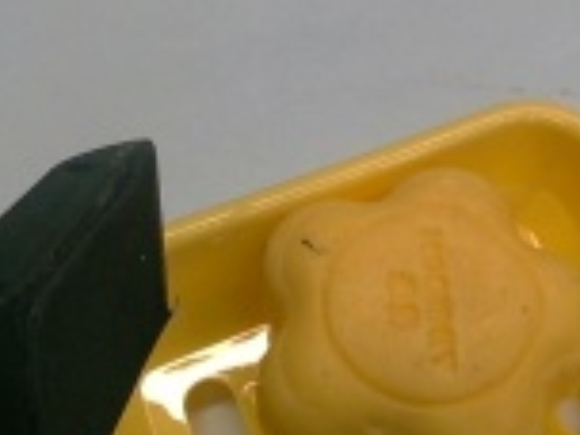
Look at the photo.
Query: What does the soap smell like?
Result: I can't tell what the soap smells like from a photo.
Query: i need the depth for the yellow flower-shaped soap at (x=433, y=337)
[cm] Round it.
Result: The depth is 14 cm.
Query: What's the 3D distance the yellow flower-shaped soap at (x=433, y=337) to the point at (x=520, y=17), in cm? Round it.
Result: It's about 13 cm.
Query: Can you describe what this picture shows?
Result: A flower-shaped, yellow-orange bar that looks like soap sits in a shiny yellow dish on a pale grey surface, with a dark gripper finger at the left.
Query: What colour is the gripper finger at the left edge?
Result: The gripper finger looks very dark, a blackish green.
